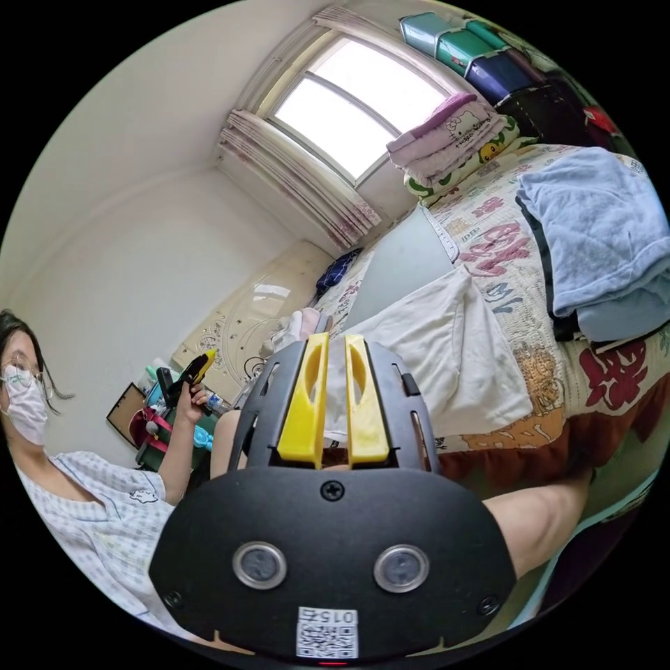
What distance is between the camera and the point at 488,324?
317 millimetres

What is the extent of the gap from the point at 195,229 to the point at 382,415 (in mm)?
2852

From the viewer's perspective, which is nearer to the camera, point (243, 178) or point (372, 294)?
point (372, 294)

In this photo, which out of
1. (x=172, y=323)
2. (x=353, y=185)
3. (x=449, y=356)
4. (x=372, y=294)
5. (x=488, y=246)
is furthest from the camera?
(x=353, y=185)

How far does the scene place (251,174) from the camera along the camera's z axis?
223.9cm

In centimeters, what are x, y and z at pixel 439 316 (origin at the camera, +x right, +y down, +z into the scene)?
(24.6, -5.3, 41.2)

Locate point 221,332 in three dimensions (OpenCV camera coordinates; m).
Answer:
(-1.048, -0.069, 1.701)

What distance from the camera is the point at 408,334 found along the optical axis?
45.9cm

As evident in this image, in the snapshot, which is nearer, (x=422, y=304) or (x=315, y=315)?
(x=422, y=304)

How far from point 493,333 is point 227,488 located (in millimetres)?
427

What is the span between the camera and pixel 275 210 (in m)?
2.629

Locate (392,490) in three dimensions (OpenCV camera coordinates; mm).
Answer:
(16, 41, 43)

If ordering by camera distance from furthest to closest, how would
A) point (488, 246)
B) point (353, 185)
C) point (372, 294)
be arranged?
point (353, 185) > point (372, 294) > point (488, 246)

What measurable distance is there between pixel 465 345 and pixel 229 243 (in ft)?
8.702

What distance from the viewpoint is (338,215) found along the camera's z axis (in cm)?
228.5

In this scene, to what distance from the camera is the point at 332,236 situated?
2578 mm

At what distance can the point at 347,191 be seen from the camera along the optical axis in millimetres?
2007

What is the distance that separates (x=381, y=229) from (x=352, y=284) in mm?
1379

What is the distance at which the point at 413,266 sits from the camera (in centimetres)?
77.5

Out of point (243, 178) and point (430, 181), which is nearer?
point (430, 181)

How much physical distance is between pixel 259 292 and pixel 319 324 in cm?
128.0

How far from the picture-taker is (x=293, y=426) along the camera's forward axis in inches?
2.65

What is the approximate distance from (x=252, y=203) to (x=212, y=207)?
2.194ft
